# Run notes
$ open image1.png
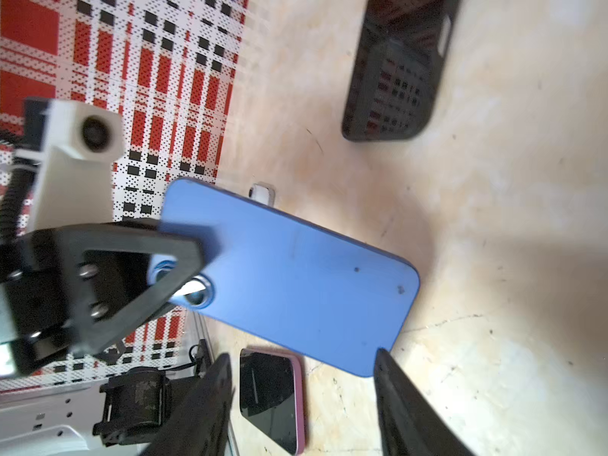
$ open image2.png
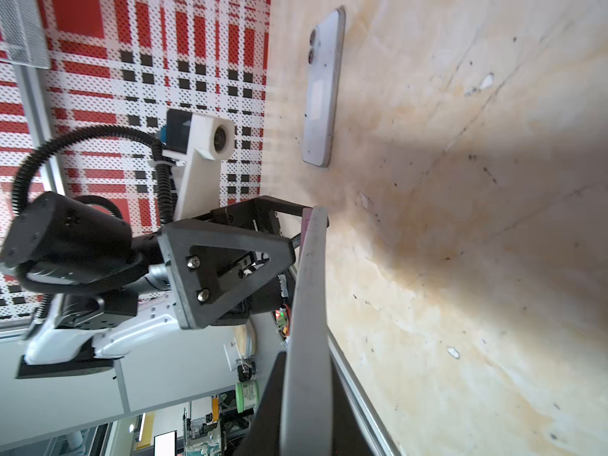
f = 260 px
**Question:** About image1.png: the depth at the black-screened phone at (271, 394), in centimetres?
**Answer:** 25.8

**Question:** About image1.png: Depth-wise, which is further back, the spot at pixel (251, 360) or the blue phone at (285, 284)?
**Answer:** spot at pixel (251, 360)

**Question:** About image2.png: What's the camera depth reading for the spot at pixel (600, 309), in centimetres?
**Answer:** 9.9

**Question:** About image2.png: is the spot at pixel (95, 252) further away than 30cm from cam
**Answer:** No.

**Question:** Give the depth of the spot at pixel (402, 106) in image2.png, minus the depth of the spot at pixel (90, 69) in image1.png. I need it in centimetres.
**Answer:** -28.8

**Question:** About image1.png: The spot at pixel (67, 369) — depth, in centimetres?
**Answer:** 61.4

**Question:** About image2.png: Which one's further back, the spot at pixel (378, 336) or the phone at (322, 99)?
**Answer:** phone at (322, 99)

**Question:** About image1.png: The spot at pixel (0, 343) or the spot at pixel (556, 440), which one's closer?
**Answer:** spot at pixel (556, 440)

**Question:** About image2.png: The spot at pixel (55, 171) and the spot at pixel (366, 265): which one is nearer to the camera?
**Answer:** spot at pixel (366, 265)

